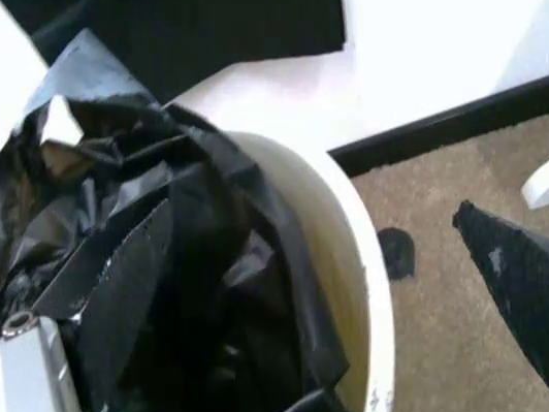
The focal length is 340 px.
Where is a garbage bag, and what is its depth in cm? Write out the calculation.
Location: (181, 17)
Edge pixels: (24, 28), (343, 28)
Span in the image = 343 - 24 = 319 px
Physical span ≈ 31.1 cm
Distance = focal length × physical span / span in the image = 340 × 31.1 / 319 = 33.1 cm
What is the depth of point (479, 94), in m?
0.469
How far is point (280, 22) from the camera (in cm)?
34.4
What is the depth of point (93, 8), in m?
0.322
